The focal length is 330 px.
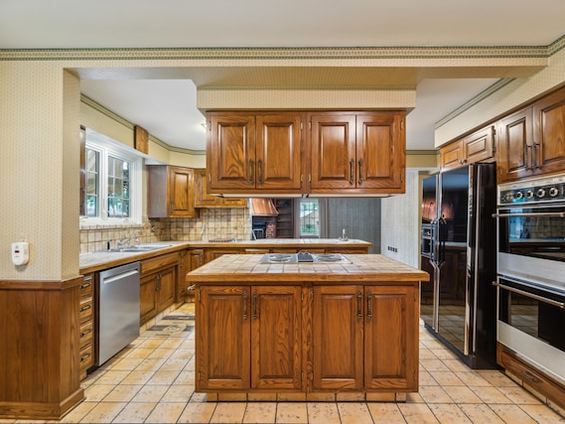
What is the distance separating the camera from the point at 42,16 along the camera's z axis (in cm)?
189

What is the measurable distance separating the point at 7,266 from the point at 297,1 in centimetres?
241

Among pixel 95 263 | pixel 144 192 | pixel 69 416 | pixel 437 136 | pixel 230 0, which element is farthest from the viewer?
pixel 144 192

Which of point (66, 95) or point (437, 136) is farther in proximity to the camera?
point (437, 136)

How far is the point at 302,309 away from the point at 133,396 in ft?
4.44

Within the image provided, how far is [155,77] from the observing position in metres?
2.41

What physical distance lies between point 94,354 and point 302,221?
5.48 meters

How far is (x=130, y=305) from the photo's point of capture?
3.21 m

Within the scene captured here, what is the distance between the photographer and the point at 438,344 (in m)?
3.22

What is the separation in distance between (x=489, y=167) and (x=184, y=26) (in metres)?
2.51

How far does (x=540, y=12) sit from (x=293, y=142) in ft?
5.48

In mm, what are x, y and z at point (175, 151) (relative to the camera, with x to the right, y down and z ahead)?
(-1680, -953, 5216)

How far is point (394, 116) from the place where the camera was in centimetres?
255

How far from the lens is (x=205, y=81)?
7.99 ft

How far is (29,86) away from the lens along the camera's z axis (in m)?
2.22

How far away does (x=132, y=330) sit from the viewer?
128 inches

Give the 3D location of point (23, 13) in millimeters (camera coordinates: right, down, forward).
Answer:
(-1430, -1098, 1868)

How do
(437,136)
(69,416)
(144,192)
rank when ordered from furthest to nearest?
1. (144,192)
2. (437,136)
3. (69,416)

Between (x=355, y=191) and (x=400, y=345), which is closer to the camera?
(x=400, y=345)

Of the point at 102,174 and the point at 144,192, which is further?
the point at 144,192

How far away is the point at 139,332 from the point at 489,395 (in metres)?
3.17

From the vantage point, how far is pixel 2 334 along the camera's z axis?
217 cm

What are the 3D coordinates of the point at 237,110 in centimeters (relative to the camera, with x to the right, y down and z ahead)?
(-35, -80, 259)
